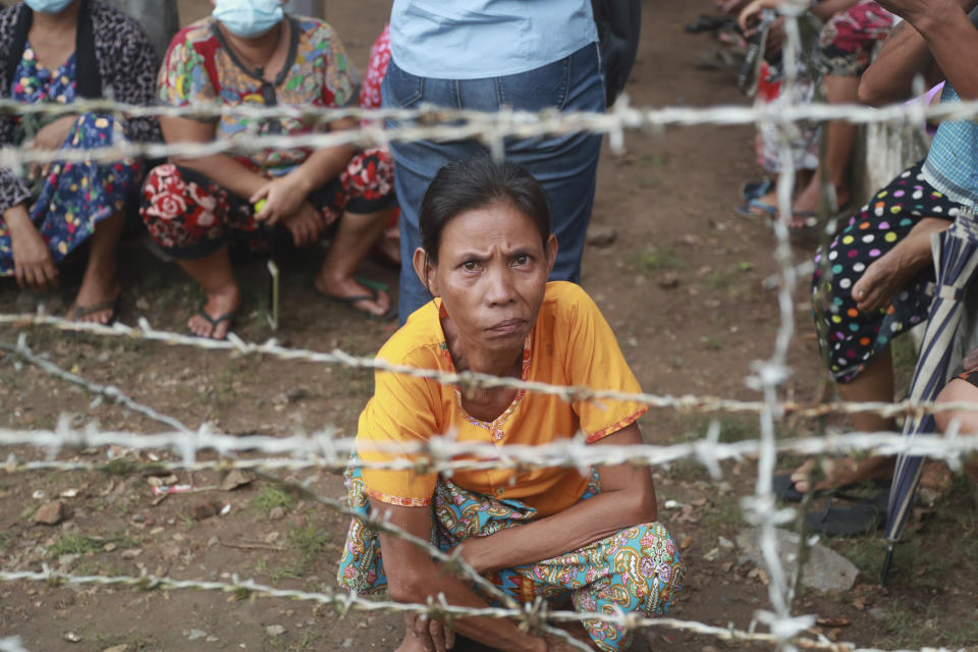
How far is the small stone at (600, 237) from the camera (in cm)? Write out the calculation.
Opposite edges: (587, 236), (618, 236)
Actual span ≈ 15.2 cm
Apparent span = 618 - 587 = 31 px
Focal length ≈ 970 px
Depth = focal length · actual span / apparent span = 970 · 15.2 / 31 = 475.6 cm
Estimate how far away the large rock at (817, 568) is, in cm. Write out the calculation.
Opposite edges: (738, 534), (855, 582)
Actual span ≈ 35.7 cm
Apparent span = √((855 - 738)² + (582 - 534)²) = 126 px
Depth = focal length · actual span / apparent span = 970 · 35.7 / 126 = 274.8 cm
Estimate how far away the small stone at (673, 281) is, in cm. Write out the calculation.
Opposite edges: (657, 284), (684, 277)
Actual span ≈ 12.2 cm
Apparent span = √((684 - 657)² + (284 - 277)²) = 28 px
Depth = focal length · actual span / apparent span = 970 · 12.2 / 28 = 422.6 cm
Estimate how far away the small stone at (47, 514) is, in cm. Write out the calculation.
Opposite edges: (32, 515), (65, 515)
Actual span ≈ 10.0 cm
Apparent span = 65 - 32 = 33 px
Depth = focal length · actual span / apparent span = 970 · 10.0 / 33 = 293.9 cm
